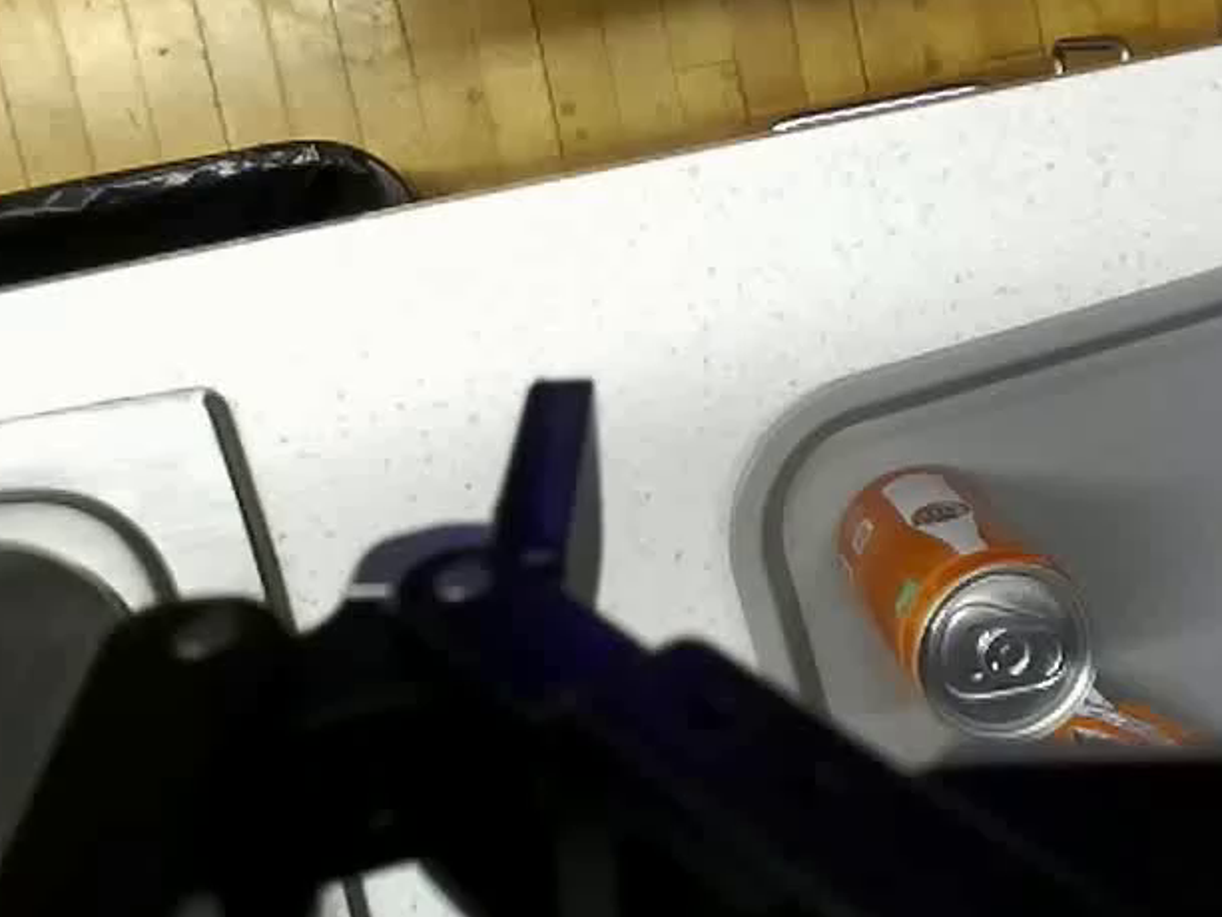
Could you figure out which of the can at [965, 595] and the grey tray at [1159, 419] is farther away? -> grey tray
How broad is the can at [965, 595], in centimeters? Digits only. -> 5
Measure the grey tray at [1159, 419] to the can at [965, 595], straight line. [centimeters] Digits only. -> 15
